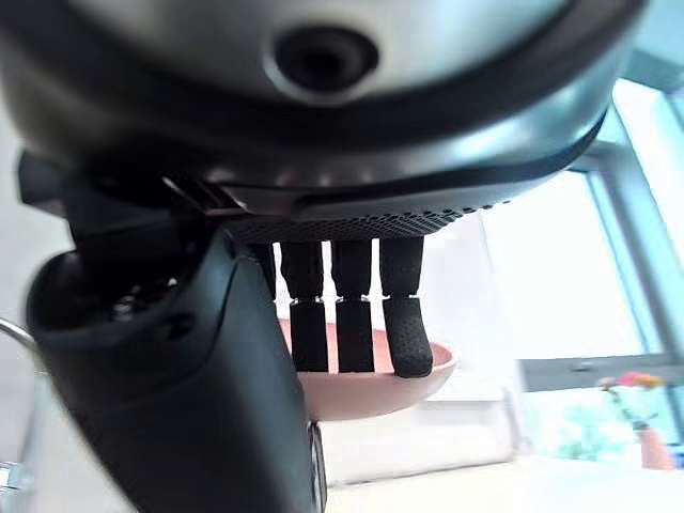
What's the distance to the surface at x=481, y=176 from the camera position? Give it in centimeters. Just the number. 6.2
What's the distance to the surface at x=121, y=111 from the camera position? Give it in centimeters. Just the number. 4.5
What's the distance to the surface at x=400, y=312 from the camera position? Give it in centimeters. Just the number. 13.7
What's the distance to the surface at x=43, y=311 from the camera position? Give it in centimeters. Just the number. 4.7
What's the distance to the surface at x=154, y=436 from the camera position? Give it in centimeters. Just the number. 5.4
What's the distance to the surface at x=518, y=165 from the camera position? Give it in centimeters. Just the number. 6.1
depth of the surface at x=344, y=355
Give it in centimeters. Just the number. 14.4
